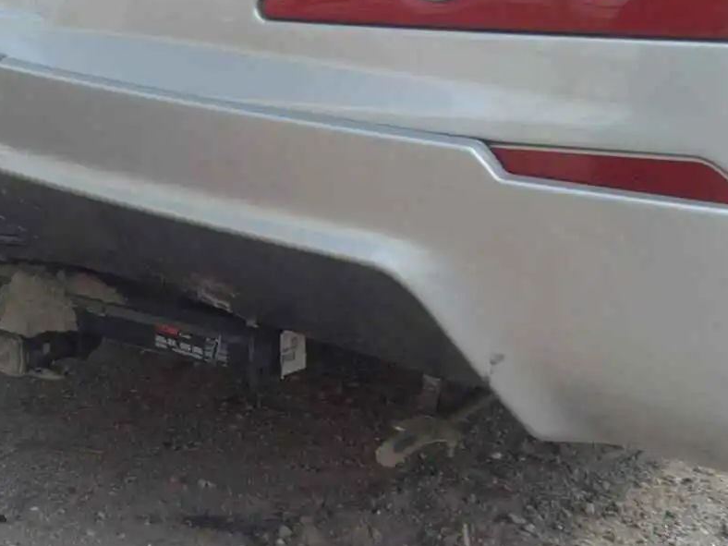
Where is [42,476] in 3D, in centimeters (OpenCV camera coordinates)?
(-82, 52, 322)

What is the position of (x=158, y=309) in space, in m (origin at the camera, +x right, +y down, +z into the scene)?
(-0.42, 0.08, 2.64)

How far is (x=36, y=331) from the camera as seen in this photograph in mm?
2881

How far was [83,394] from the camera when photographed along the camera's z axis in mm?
3684

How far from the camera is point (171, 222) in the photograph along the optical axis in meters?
2.19

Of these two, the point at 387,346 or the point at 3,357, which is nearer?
the point at 387,346

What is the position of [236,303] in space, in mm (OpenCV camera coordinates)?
(-231, 55, 2335)

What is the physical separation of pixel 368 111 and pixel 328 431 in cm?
164

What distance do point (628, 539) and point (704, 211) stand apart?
4.87 feet

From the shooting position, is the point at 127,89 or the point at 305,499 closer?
the point at 127,89

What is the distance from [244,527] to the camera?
3.04 meters

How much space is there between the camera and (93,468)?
327 cm

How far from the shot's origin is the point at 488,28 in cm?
196

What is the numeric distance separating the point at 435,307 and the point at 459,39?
0.41m

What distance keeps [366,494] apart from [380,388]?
1.83 feet

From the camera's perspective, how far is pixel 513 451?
3.52 meters

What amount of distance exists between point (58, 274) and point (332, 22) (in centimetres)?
99

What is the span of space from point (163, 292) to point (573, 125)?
3.33ft

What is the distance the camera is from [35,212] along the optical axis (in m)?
2.33

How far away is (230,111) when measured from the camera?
82.8 inches

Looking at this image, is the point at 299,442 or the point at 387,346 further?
the point at 299,442
